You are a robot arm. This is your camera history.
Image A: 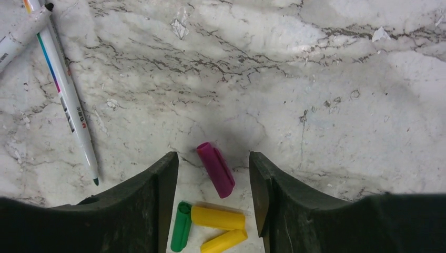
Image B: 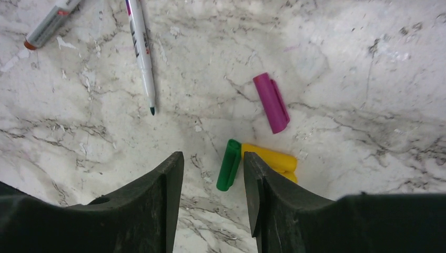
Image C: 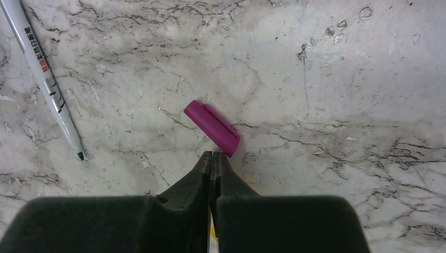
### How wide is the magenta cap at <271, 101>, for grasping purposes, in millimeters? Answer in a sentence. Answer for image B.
It measures about 15 mm.

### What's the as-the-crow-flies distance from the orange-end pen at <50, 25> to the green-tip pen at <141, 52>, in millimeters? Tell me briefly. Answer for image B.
Just about 88 mm.

